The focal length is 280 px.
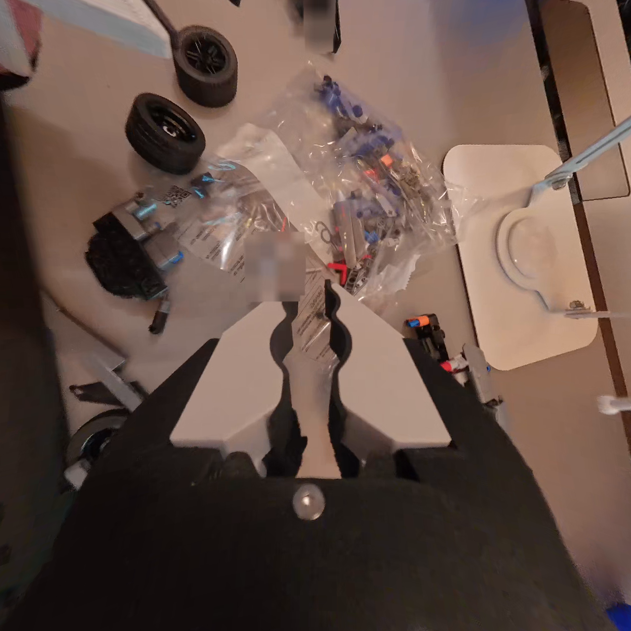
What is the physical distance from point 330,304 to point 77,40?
25.8cm

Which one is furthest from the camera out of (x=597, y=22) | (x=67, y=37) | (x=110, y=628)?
(x=597, y=22)

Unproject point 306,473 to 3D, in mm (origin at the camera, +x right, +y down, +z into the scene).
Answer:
(-7, 120, 212)

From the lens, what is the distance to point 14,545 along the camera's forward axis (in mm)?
144

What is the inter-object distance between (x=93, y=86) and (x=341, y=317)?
24.2cm

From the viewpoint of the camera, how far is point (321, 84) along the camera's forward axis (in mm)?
230

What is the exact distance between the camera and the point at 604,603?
0.947 ft

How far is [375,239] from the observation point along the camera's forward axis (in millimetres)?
238

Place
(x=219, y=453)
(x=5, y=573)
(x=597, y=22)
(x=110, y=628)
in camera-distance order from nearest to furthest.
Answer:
(x=110, y=628) < (x=219, y=453) < (x=5, y=573) < (x=597, y=22)

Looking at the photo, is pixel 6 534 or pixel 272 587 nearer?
pixel 272 587

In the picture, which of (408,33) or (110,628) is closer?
(110,628)

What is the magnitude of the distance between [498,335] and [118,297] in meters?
0.324

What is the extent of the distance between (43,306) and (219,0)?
26.7cm

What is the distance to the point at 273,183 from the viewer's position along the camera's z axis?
0.206m

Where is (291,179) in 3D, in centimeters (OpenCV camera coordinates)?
(-1.9, -10.7, 21.4)

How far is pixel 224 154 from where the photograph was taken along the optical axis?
19.2 centimetres

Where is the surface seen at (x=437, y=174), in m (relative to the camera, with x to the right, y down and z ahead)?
(0.113, -0.132, 0.256)

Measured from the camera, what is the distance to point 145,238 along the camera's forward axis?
0.596 ft

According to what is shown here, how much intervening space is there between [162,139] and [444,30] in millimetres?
316

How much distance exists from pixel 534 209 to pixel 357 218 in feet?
0.689

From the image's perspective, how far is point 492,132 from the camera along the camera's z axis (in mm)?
290

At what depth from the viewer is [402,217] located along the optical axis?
0.807ft

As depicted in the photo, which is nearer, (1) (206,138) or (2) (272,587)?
(2) (272,587)
